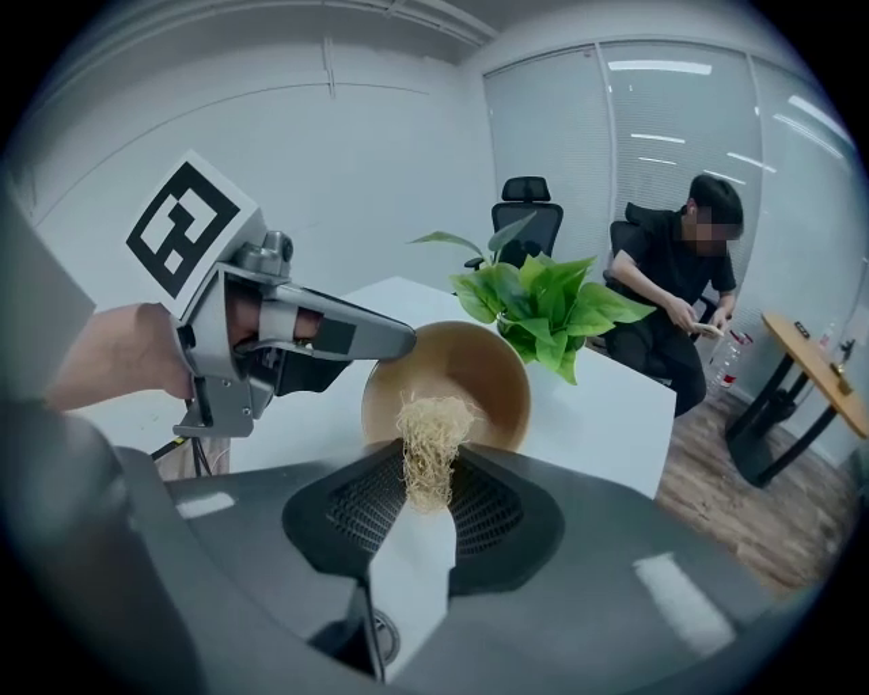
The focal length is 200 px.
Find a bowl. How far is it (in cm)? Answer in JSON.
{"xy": [469, 371], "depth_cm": 17.2}
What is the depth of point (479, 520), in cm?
7.3
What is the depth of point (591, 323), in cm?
14.9
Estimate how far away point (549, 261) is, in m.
0.250
